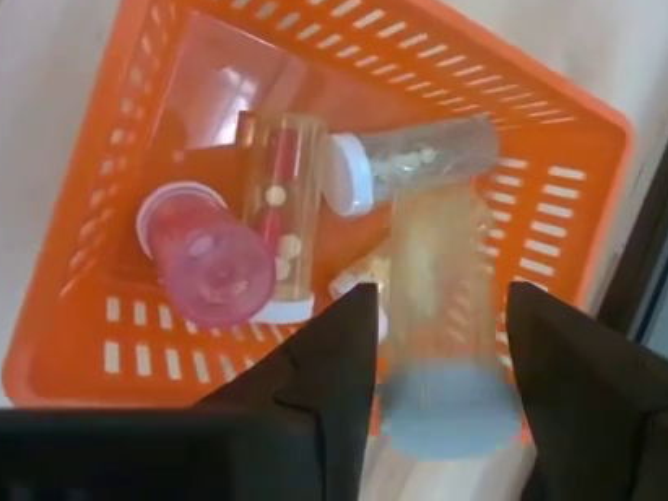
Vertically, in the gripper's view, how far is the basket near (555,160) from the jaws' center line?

Up 7 millimeters

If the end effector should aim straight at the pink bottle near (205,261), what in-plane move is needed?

Left 52 millimeters and up 4 millimeters

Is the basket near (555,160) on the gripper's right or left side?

Right

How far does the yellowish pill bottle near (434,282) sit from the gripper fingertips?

~6 millimeters

